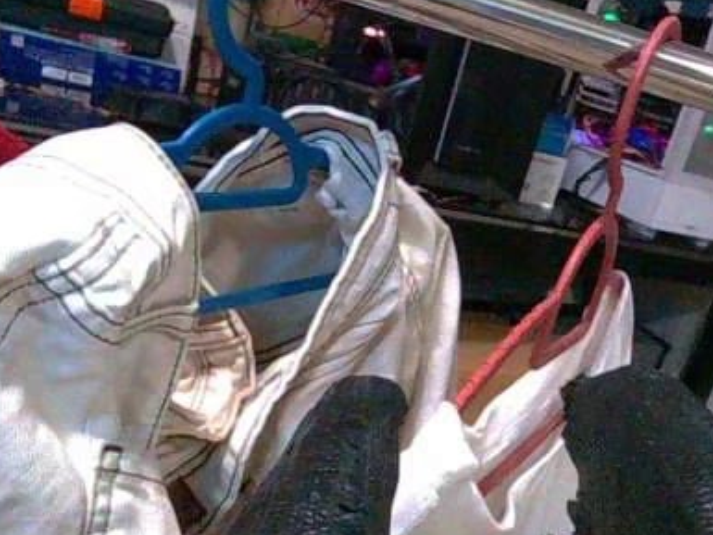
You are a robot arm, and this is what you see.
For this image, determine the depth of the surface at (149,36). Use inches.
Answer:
The surface at (149,36) sits 49.2 inches from the camera.
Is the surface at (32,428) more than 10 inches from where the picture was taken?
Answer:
nope
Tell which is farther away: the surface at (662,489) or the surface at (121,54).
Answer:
Out of the surface at (662,489) and the surface at (121,54), the one further from the camera is the surface at (121,54).
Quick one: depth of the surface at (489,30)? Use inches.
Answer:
The surface at (489,30) appears at a camera distance of 11.2 inches.
